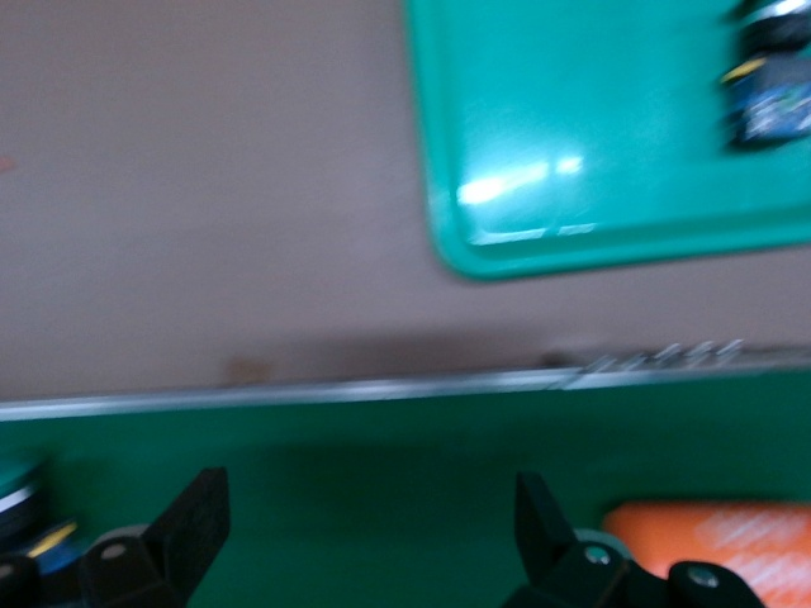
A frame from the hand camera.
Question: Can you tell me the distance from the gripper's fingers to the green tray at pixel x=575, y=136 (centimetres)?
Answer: 22.5 centimetres in a straight line.

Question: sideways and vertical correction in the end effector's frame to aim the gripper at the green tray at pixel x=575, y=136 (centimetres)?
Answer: Go 10.9 centimetres to the right and 14.3 centimetres up.

